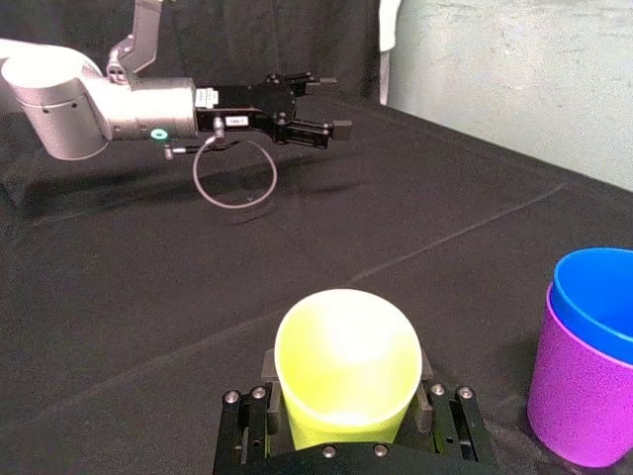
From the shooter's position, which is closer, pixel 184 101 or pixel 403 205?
pixel 184 101

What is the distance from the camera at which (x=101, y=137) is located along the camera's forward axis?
14.60 inches

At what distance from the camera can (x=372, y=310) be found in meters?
0.175

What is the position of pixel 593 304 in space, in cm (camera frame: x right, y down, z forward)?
(14.2, 3.1, 20.0)

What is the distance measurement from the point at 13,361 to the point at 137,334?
8.1cm

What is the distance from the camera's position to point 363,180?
47.4cm

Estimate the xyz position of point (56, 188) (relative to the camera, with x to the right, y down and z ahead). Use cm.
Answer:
(-34.1, -7.2, 50.0)

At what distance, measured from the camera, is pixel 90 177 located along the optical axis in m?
0.523

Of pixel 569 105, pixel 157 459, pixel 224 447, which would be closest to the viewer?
pixel 224 447

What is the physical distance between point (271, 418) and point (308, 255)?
0.207 meters

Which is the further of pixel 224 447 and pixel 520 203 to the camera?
pixel 520 203

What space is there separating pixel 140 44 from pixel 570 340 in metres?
0.357

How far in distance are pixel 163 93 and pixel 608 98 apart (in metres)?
0.692

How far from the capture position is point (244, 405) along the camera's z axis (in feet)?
0.504

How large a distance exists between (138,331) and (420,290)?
0.214 metres

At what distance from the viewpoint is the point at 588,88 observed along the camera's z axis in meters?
0.662

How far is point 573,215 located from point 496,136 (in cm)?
53.7

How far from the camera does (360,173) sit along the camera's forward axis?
0.491 meters

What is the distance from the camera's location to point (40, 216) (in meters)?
0.439

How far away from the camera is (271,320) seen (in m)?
0.287

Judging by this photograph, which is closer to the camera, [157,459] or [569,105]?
[157,459]

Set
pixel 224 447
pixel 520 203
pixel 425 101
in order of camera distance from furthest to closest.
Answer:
pixel 425 101
pixel 520 203
pixel 224 447

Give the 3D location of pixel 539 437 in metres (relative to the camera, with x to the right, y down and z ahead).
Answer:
(0.115, 0.102, 0.202)
